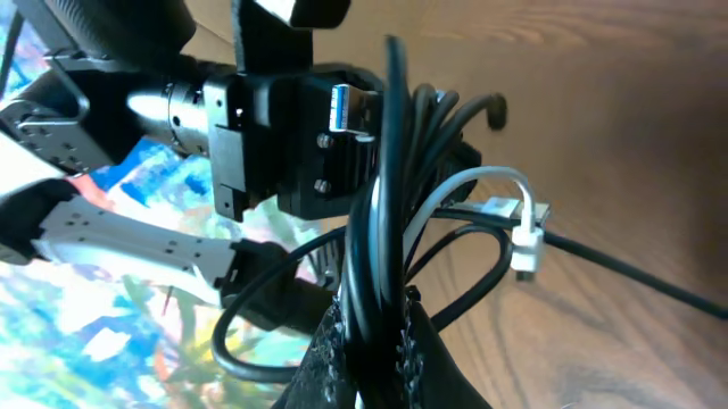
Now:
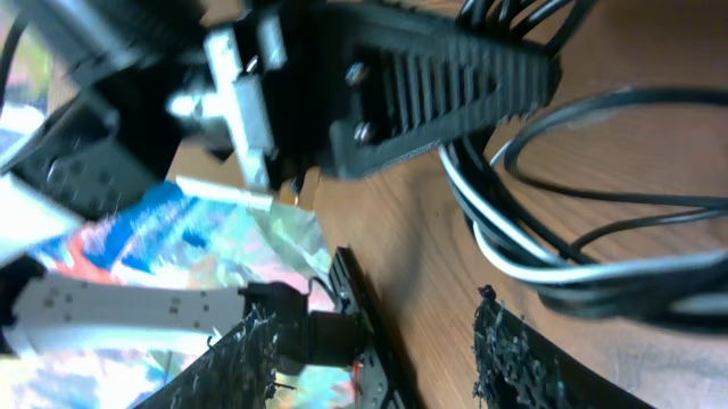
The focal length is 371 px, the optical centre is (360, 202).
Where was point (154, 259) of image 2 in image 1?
[152, 193]
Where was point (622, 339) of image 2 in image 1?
[575, 361]
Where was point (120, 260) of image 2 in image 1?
[119, 184]
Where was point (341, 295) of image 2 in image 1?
[326, 273]
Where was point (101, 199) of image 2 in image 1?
moved
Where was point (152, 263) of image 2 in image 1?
[150, 196]
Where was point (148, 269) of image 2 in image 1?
[144, 201]
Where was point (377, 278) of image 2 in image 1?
hidden
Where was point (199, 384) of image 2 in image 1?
on the gripper
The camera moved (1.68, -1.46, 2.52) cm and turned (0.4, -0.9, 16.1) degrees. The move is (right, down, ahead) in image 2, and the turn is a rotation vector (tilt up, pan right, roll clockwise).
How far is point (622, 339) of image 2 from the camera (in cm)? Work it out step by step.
Match in image 1: (575, 361)
Lens distortion: small
Without the rotation = (575, 361) rotated by (-0.4, 0.9, -16.1) degrees = (620, 298)
Parallax in y = 298 - 339 = -41 px
Pixels from centre = 298 - 202 = 96 px
Depth = (focal length · move down - pixels from centre · move ahead) / parallax = (371 · (-1.46) - 96 · 2.52) / (-41) = (-541.66 - 241.92) / (-41) = -783.58 / (-41) = 19.1 cm
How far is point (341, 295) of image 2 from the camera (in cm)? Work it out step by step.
Match in image 1: (326, 273)
Lens distortion: small
Without the rotation = (326, 273) rotated by (-0.4, 0.9, -16.1) degrees = (353, 281)
Parallax in y = 281 - 295 = -14 px
Pixels from centre = 281 - 202 = 79 px
Depth = (focal length · move down - pixels from centre · move ahead) / parallax = (371 · (-1.46) - 79 · 2.52) / (-14) = (-541.66 - 199.08) / (-14) = -740.74 / (-14) = 52.9 cm
